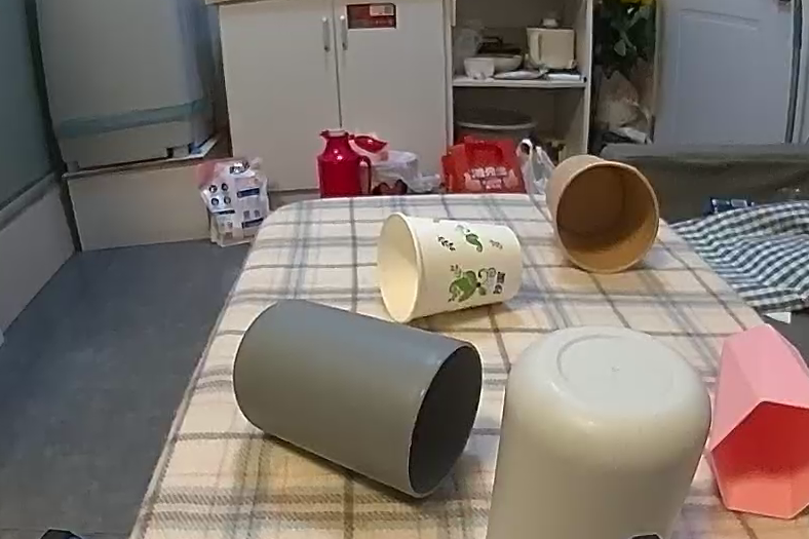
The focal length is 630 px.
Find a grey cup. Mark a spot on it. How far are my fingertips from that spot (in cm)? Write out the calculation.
Where the fingertips would meet: at (349, 521), depth ≈ 13.1 cm
Grey cup: at (382, 399), depth ≈ 25.5 cm
Ahead = object depth - fingertip depth = 25.5 - 13.1 = 12.4 cm
Right of the fingertips ≈ 1.3 cm
Down from the fingertips ≈ -1.8 cm
Total distance = √(ahead² + right² + down²) = √(12.4² + 1.3² + (-1.8)²) = 12.6 cm
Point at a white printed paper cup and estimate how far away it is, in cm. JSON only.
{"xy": [433, 265], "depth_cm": 38.3}
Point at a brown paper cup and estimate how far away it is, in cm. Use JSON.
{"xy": [605, 204], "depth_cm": 50.4}
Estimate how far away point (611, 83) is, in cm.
202.8
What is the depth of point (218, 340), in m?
0.413
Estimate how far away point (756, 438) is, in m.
0.241
